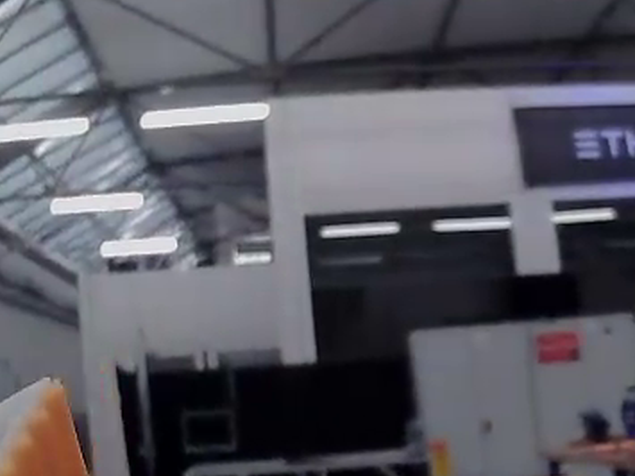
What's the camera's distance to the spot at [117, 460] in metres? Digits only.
8.66
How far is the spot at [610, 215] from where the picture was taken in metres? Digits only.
7.43
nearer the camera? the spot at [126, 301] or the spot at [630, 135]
spot at [630, 135]
